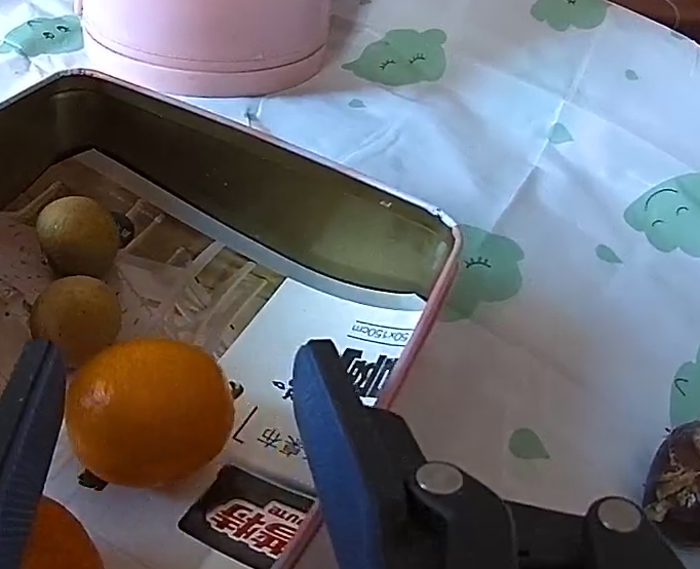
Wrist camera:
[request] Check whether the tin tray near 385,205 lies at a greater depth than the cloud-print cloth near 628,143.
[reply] no
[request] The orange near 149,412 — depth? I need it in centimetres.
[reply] 11.7 cm
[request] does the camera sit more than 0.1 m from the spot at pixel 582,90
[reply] yes
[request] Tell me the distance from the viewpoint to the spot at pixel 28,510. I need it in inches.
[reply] 3.0 in
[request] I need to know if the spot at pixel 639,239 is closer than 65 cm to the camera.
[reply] yes
